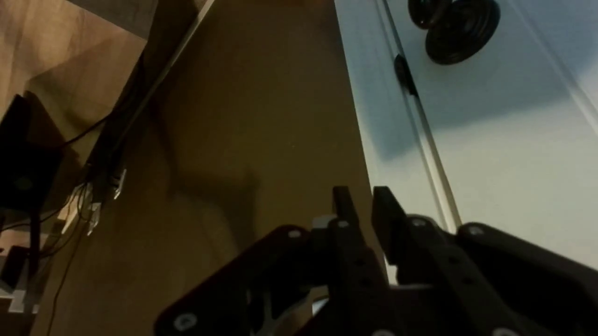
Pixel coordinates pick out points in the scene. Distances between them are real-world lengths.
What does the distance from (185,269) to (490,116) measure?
0.578 metres

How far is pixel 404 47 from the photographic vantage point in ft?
1.174

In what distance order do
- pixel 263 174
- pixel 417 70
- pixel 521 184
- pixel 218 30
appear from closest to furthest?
pixel 521 184, pixel 417 70, pixel 263 174, pixel 218 30

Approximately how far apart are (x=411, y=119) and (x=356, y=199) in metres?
0.096

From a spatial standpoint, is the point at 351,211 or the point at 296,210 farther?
the point at 296,210

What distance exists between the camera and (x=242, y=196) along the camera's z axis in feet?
1.853

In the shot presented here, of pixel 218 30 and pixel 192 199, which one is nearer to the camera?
pixel 192 199

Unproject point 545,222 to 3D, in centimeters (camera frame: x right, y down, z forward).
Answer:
(15.8, 3.4, 22.2)

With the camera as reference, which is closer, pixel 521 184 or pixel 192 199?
pixel 521 184

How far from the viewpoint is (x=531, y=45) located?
0.266 meters

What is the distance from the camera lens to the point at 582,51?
241 millimetres

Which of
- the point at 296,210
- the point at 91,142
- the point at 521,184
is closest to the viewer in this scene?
the point at 521,184

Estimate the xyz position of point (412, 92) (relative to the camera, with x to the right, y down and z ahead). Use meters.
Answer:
(0.109, -0.075, 0.333)

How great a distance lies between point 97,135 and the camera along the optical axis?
1.195m

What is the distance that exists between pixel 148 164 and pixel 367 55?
3.220ft

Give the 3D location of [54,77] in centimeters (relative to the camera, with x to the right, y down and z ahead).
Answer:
(-69.5, -26.0, 96.9)

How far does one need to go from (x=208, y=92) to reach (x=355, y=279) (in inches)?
35.22

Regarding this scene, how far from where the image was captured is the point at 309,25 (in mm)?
567

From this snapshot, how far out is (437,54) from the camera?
0.318 meters

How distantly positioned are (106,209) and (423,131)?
1474 mm

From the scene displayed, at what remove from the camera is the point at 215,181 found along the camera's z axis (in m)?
0.676

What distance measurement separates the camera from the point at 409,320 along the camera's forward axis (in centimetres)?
8.4

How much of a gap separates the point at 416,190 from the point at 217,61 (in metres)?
0.793
